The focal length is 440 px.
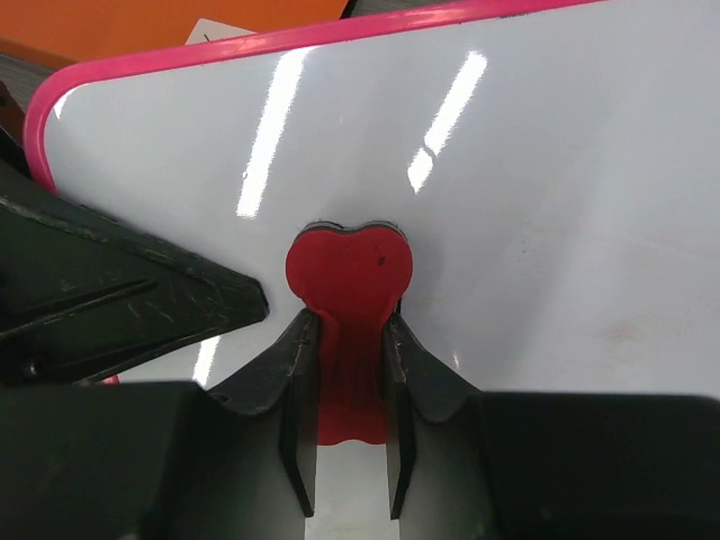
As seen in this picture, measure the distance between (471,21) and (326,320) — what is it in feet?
0.302

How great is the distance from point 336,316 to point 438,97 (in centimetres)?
6.9

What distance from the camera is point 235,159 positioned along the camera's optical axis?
0.422 ft

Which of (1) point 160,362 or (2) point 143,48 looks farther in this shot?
(2) point 143,48

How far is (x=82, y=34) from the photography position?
31.3 centimetres

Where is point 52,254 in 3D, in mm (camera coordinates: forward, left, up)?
(119, 85, 4)

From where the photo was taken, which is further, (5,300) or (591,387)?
(591,387)

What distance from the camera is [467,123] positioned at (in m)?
0.128

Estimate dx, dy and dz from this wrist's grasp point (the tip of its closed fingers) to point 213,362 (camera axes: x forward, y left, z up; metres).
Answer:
(0.007, 0.050, -0.015)

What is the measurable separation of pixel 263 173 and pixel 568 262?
0.100 metres

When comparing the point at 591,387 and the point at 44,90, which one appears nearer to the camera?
the point at 44,90

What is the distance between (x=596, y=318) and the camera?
14.7 cm

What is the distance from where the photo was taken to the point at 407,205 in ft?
0.444

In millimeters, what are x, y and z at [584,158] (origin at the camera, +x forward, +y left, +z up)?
(132, -67, 34)

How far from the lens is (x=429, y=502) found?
67mm

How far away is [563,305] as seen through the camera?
14.5cm

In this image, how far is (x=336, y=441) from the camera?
135mm

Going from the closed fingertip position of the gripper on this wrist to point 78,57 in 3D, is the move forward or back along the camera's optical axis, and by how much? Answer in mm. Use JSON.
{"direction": "forward", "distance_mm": 161}

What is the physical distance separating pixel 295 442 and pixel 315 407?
1.45 inches

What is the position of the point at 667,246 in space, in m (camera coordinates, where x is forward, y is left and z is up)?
(0.140, -0.098, 0.007)

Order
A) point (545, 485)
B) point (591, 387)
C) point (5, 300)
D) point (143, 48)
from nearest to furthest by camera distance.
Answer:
point (545, 485) < point (5, 300) < point (591, 387) < point (143, 48)

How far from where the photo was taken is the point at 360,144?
0.424 feet

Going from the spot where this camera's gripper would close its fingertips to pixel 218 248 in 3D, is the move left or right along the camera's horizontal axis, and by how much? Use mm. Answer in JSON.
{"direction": "left", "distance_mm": 42}

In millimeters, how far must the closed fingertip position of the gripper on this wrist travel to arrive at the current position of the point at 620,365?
94

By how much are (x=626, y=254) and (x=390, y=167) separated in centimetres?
8.1

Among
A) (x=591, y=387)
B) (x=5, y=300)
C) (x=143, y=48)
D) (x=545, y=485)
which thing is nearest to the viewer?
(x=545, y=485)
